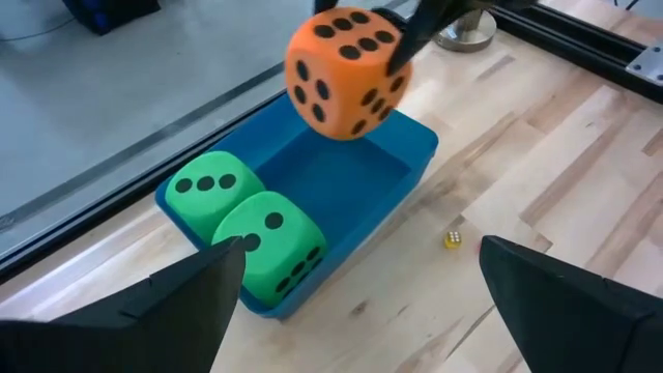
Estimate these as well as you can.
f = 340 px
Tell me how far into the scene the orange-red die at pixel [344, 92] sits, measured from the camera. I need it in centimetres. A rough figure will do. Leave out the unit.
24
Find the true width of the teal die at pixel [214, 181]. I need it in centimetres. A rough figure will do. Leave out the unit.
8
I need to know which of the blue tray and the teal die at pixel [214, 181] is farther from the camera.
blue tray
